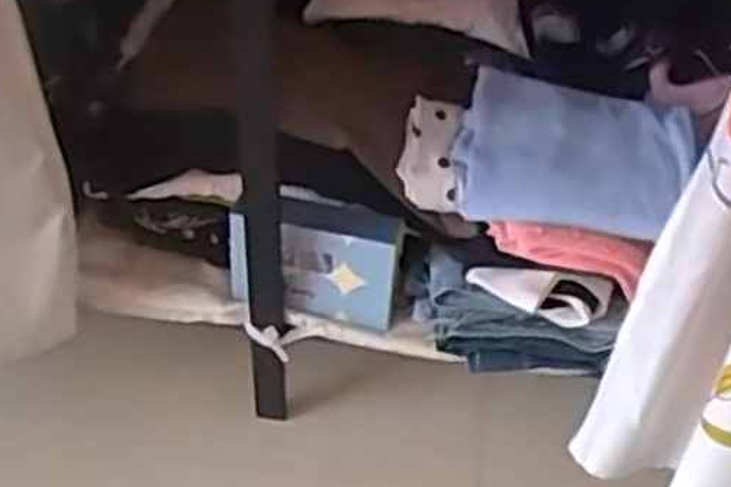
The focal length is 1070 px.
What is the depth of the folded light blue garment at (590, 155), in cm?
90.6
